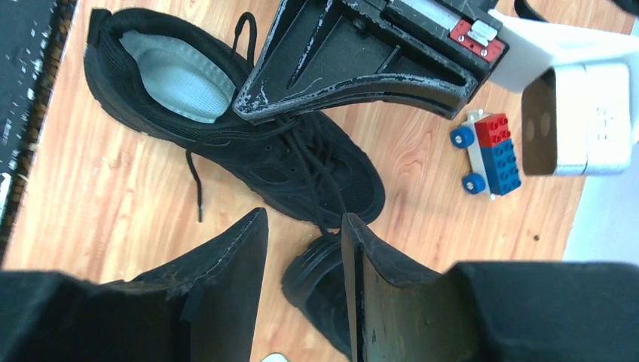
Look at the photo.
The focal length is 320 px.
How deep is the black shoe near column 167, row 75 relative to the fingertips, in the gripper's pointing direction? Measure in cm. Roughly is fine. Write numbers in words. twelve centimetres
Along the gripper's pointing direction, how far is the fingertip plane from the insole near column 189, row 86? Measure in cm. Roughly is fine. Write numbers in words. twelve centimetres
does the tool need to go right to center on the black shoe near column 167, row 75 nope
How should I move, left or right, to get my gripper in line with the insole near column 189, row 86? left
